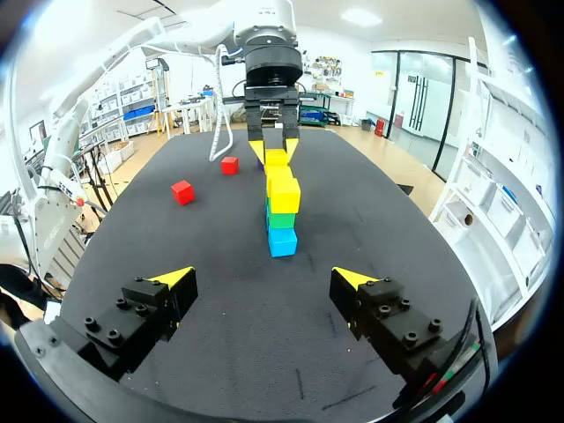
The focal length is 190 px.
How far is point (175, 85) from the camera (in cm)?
325.5
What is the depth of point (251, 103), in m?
0.230
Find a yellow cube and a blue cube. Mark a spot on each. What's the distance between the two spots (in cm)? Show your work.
Yellow cube: pixel (285, 189), depth ≈ 19.6 cm
Blue cube: pixel (283, 240), depth ≈ 21.9 cm
Gap across the image ≈ 5.8 cm
Depth gap = 21.9 - 19.6 = 2.3 cm
Distance = √(gap across the image² + depth gap²) = √(5.8² + 2.3²) = 6.2 cm
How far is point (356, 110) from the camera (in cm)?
423.5
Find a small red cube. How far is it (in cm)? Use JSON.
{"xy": [230, 163], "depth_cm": 38.4}
